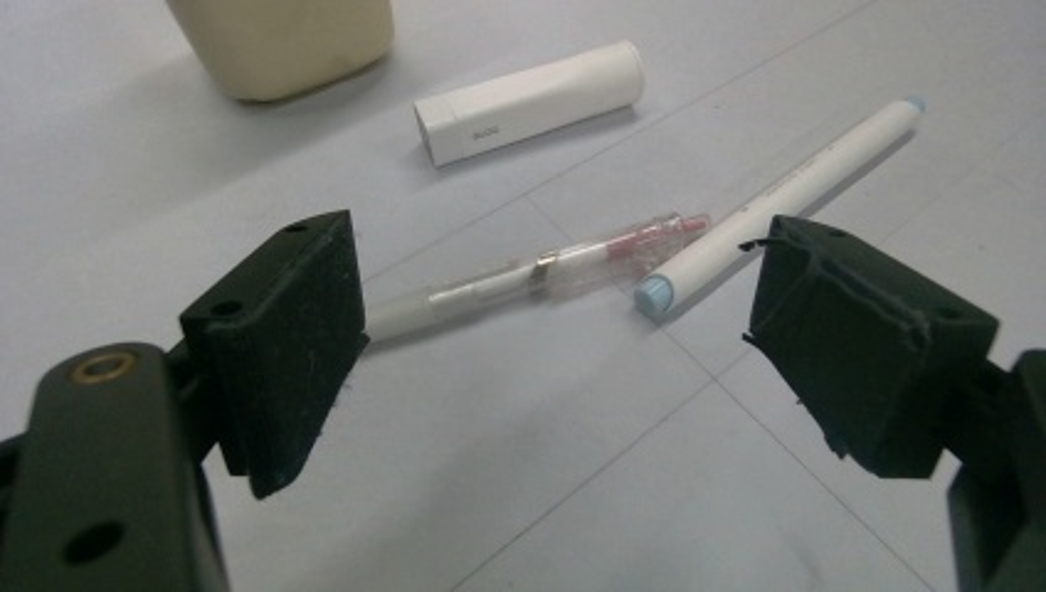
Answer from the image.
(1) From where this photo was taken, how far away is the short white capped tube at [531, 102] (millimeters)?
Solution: about 198 mm
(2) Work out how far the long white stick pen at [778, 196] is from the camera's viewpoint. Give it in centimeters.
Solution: about 17.9 cm
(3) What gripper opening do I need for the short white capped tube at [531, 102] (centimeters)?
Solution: about 2.4 cm
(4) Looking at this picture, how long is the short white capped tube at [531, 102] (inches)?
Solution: about 3.5 in
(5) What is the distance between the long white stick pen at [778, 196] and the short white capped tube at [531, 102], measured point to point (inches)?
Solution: about 3.7 in
